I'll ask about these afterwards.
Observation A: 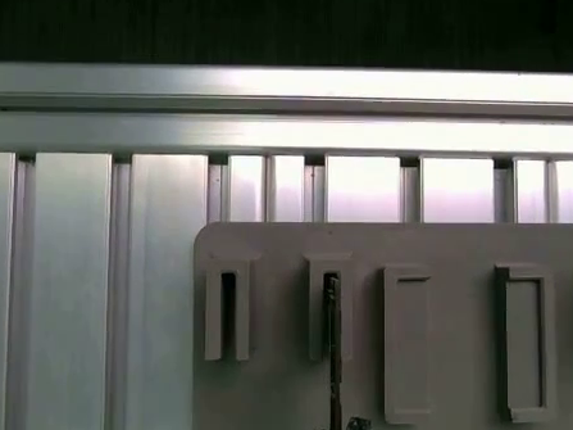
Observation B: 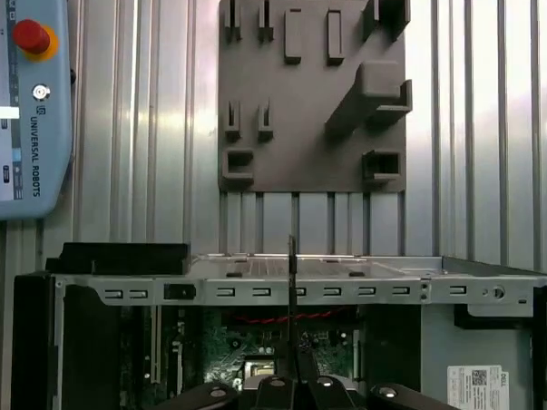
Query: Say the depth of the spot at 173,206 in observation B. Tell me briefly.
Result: 390 millimeters from the camera.
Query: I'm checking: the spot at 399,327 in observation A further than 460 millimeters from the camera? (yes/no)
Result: No
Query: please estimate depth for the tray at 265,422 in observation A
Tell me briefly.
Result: Depth: 195 millimeters.
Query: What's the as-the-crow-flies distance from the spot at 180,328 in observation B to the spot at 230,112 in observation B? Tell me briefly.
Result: Somewhere around 221 millimeters.
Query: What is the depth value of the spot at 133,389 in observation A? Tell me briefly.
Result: About 200 millimeters.
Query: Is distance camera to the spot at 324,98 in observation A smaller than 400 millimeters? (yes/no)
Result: Yes
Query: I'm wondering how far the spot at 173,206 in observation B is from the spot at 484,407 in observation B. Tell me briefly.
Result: Roughly 324 millimeters.
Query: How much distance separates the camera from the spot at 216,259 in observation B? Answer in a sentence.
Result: It's 367 millimeters away.
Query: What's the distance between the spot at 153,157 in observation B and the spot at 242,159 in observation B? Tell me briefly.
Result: Looks like 101 millimeters.
